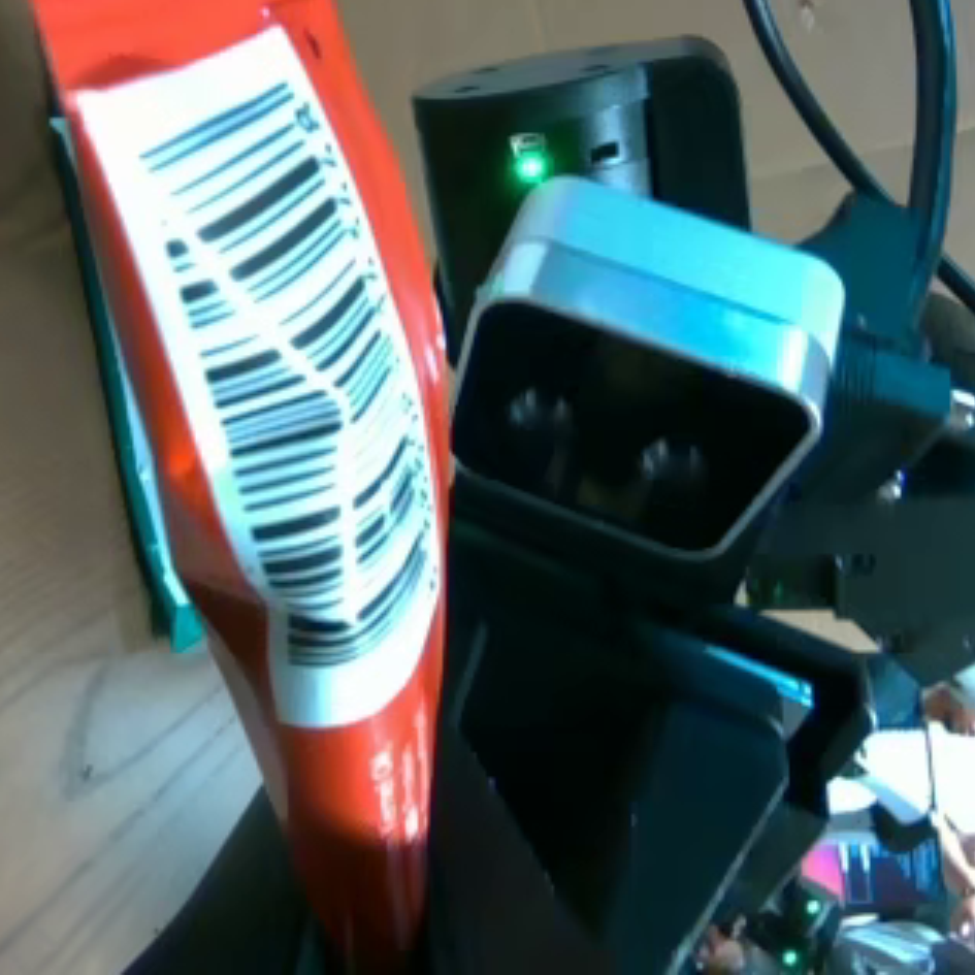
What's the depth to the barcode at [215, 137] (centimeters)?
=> 5 cm
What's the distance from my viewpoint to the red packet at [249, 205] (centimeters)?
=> 5 cm
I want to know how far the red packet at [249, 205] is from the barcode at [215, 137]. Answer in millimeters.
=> 4 mm
